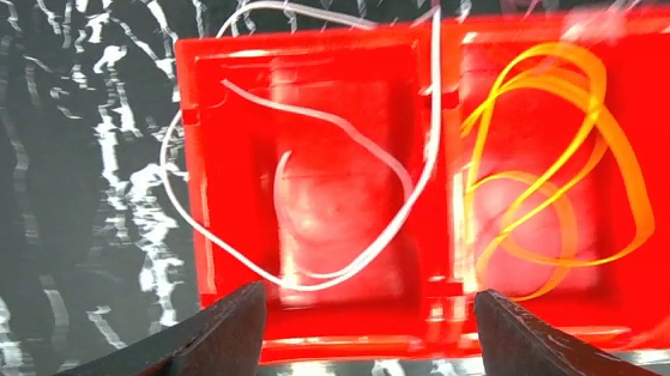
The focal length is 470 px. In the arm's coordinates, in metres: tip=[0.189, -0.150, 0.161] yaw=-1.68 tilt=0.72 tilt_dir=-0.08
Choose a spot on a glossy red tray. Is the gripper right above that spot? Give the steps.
Glossy red tray: pixel (669, 59)
Spot straight below the gripper: (381, 234)
Offset right in the picture ≈ 0.135 m
Offset up in the picture ≈ 0.094 m
Picture right, in the arm's axes = (cos(yaw), sin(yaw)) = (cos(-1.68), sin(-1.68)) = (-0.109, -0.994)
Picture up, in the arm's axes = (-sin(yaw), cos(yaw)) = (0.994, -0.109)
Move = offset right × picture right + offset up × picture up = 0.135 × (-0.109, -0.994) + 0.094 × (0.994, -0.109) = (0.079, -0.144) m
Goal = tip + move = (0.189, -0.150) + (0.079, -0.144) = (0.268, -0.294) m
Distance to move = √(0.079² + (-0.144)²) = 0.164 m
Lined up (within 0.02 m)? 0.164 ≥ 0.02, so no
